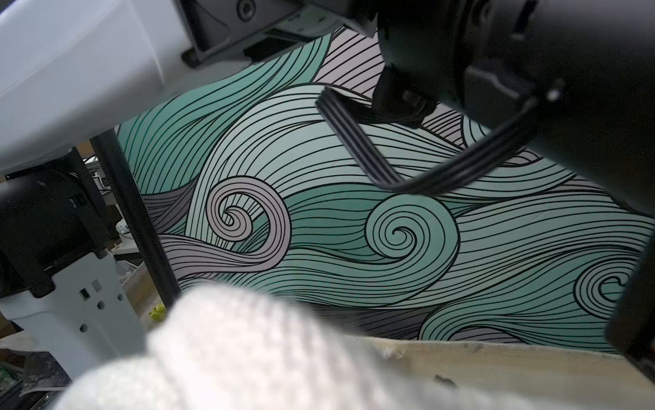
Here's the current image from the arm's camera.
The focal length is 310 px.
The surface at x=76, y=263 and the surface at x=526, y=40 sit about 274 millimeters from each other.
The surface at x=96, y=229 and the surface at x=399, y=46 sit about 244 millimeters from each other.
The surface at x=130, y=33 and the surface at x=540, y=9 sit about 122 millimeters from each other.
The surface at x=575, y=83 lies at roughly 66 millimeters from the camera.
From the camera's viewpoint, the farther of the surface at x=399, y=46 and the surface at x=526, y=40 is the surface at x=399, y=46.
Between the surface at x=76, y=263 and the surface at x=540, y=9, the nearer to the camera turns out to be the surface at x=540, y=9.
